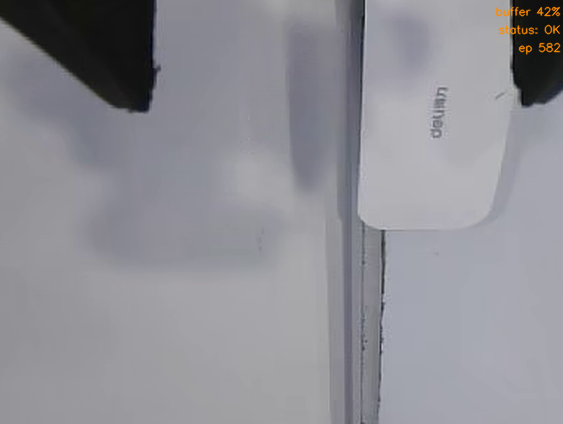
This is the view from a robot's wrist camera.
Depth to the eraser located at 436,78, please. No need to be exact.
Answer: 279 mm
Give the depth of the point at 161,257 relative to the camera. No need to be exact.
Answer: 392 mm
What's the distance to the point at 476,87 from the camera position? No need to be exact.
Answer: 281 mm
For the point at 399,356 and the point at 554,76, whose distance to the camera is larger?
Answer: the point at 399,356
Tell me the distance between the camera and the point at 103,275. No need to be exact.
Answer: 402 mm
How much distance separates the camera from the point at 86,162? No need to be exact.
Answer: 361 mm
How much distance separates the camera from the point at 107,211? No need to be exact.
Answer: 377 mm
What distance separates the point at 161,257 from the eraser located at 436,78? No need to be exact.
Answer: 184 mm
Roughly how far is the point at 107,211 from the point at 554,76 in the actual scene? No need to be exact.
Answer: 304 mm
